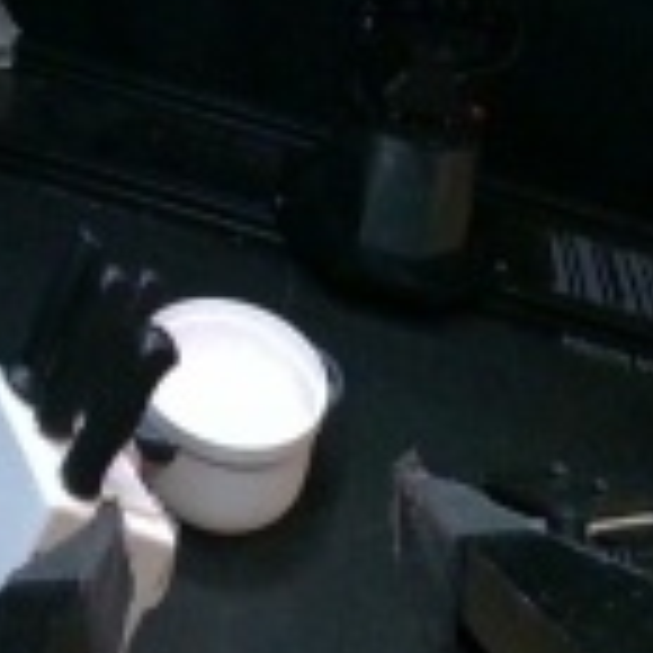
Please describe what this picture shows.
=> The picture shows a white pot-like container on a dark surface beside a light-coloured block holding black handles, with dark gripper fingers at the lower edge and a dark object in the background.
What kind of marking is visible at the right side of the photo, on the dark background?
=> There is a row of pale, roughly vertical stripes.
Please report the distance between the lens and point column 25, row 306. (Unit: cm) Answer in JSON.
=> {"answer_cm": 61.9}
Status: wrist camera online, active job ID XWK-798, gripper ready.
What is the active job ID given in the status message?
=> The active job ID is XWK-798.
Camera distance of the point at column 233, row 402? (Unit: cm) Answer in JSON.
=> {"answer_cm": 51.5}
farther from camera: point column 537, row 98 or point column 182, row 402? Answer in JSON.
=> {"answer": "point column 537, row 98"}
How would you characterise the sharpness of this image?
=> The image is blurry and lacks fine detail.
